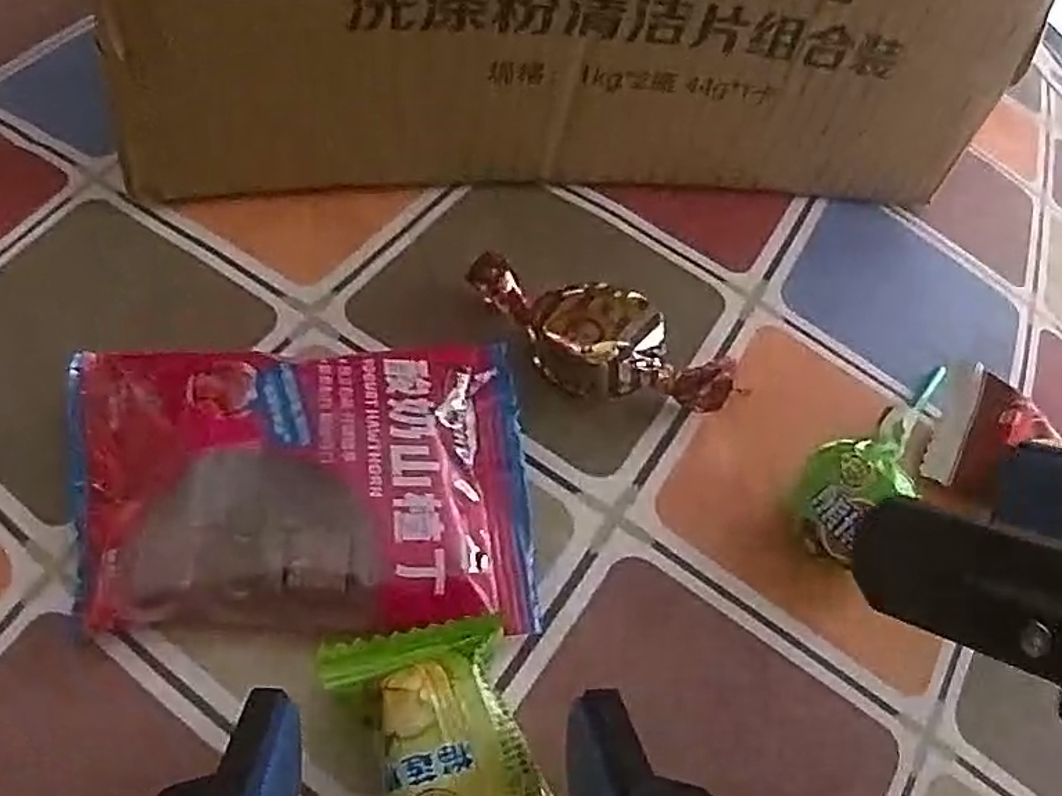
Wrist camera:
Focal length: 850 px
- Which side of the red snack packet seen at 345,494 would you tap to send it away from the middle of the picture, right or left?
[a] left
[b] right
- b
- Within the frame, could more equal-width items be lined up side by side to the right of the red snack packet seen at 345,494 than to its left?
[a] no
[b] yes
- b
